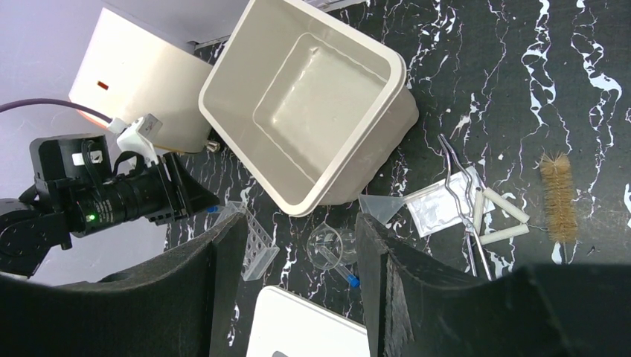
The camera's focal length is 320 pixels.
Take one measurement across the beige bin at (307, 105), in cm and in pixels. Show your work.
Physical size ≈ 21.2 cm
Edges: (263, 187), (351, 28)
Size in pixels = √((351 − 263)² + (187 − 28)²) = 182 px
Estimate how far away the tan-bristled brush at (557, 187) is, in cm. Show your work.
Physical size ≈ 9.0 cm
Edges: (554, 157), (565, 243)
Size in pixels = √((565 − 554)² + (243 − 157)²) = 87 px
Depth = focal length × physical size ÷ size in pixels = 320 × 9.0 ÷ 87 = 33.1 cm
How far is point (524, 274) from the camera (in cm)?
3.5
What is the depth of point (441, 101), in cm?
43.6
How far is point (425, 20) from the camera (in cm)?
46.5
